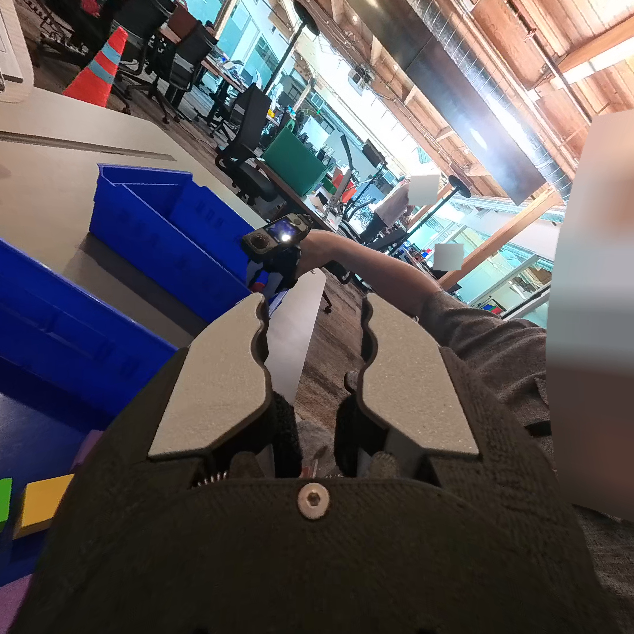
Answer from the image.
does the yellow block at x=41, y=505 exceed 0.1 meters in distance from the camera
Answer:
Yes.
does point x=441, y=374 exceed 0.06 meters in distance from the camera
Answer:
Yes.
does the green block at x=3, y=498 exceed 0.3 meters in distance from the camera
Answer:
No.
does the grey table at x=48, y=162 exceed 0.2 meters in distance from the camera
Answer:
Yes.
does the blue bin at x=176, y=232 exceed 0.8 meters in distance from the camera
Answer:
No.
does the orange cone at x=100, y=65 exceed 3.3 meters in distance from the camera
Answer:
No.
